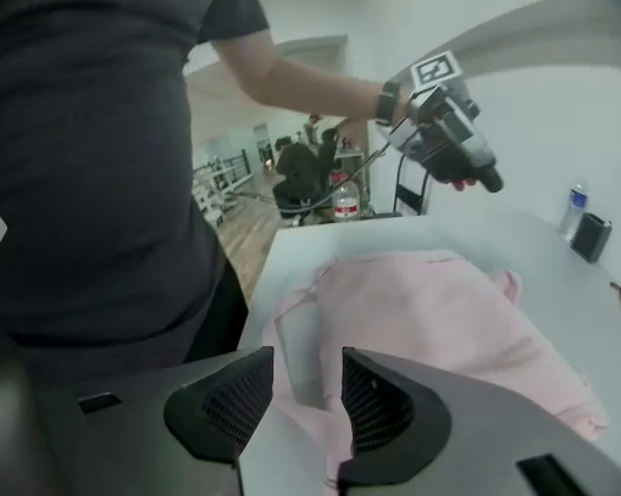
Prompt: Estimate, in the real 3D scene, the distance from the point at column 466, row 202 to the point at column 265, row 241.
Response: 1.866 meters.

Prompt: how far away is the point at column 305, row 188 from the camera in this shot
Response: 2.041 meters.

Prompt: Between the point at column 375, row 416 and the point at column 239, row 279, how far is it?
Response: 1.657 meters.

